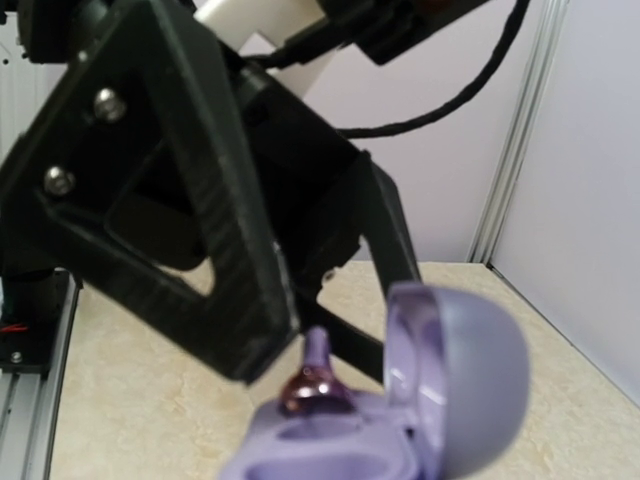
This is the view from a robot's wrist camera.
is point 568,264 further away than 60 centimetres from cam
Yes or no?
Yes
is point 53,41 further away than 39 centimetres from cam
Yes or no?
No
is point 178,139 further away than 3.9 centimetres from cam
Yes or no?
Yes
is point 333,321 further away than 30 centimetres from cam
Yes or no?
No
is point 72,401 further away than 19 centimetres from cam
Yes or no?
Yes
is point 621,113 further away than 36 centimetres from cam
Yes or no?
Yes
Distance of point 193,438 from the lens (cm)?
Around 46 centimetres
